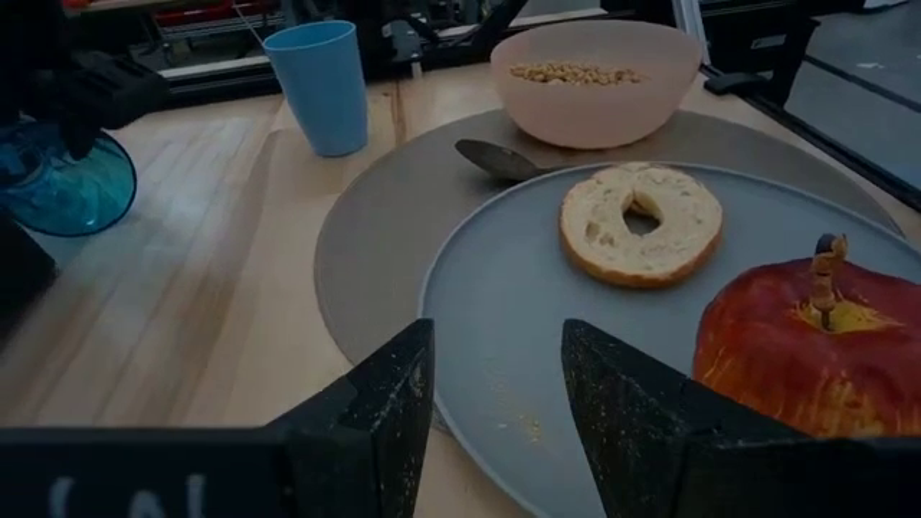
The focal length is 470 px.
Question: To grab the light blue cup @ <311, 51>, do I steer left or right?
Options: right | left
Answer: left

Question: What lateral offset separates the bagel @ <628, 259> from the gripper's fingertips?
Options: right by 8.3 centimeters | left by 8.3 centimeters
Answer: right by 8.3 centimeters

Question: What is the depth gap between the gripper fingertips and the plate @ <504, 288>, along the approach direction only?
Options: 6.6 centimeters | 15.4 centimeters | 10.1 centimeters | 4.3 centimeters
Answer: 15.4 centimeters

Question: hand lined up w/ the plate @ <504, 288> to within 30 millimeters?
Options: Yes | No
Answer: No

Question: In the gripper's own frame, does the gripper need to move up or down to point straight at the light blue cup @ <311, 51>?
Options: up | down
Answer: up

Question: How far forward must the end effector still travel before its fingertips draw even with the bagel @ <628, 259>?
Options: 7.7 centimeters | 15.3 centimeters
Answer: 15.3 centimeters

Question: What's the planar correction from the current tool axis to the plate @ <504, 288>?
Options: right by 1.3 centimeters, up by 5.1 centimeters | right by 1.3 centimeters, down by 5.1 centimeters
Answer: right by 1.3 centimeters, down by 5.1 centimeters

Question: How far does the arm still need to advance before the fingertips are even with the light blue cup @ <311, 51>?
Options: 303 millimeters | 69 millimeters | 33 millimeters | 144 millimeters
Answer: 303 millimeters

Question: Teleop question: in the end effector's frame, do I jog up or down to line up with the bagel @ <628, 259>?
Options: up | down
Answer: down

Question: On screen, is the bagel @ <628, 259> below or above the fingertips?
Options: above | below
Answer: above

